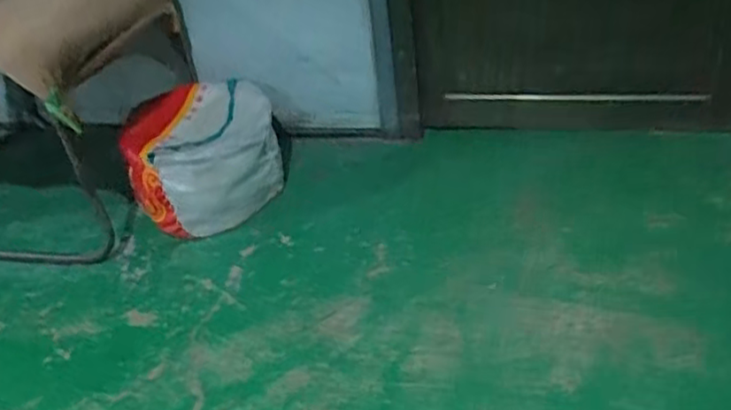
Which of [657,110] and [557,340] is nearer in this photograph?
[557,340]

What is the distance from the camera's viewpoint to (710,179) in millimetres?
1294

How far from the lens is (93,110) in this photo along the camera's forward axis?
5.058 ft

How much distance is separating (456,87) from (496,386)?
0.777 m

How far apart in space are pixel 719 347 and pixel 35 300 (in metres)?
1.134

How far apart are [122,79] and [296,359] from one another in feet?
2.481

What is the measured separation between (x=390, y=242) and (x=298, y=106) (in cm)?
51.9

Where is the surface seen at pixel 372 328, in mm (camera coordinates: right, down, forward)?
(11, 199, 1105)

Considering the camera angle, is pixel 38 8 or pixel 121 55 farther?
pixel 121 55

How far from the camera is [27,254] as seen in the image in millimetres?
1363

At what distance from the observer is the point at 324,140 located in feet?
5.359

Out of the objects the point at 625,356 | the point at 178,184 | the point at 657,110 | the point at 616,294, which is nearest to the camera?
the point at 625,356

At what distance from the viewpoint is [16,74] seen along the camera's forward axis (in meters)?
1.117

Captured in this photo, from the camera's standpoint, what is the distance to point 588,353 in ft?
3.299

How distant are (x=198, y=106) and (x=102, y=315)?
498 mm

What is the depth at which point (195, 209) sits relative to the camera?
132.3 cm

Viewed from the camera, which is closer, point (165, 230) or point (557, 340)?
point (557, 340)

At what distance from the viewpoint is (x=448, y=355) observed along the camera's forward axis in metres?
1.028

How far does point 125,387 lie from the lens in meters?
1.061

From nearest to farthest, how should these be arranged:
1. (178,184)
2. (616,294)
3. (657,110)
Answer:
(616,294) < (178,184) < (657,110)

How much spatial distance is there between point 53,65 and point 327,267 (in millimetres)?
565

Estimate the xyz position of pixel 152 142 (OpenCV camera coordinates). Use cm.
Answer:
(-41.7, -12.2, 134.6)

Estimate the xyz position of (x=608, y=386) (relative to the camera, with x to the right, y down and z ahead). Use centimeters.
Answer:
(33.6, 25.2, 95.0)
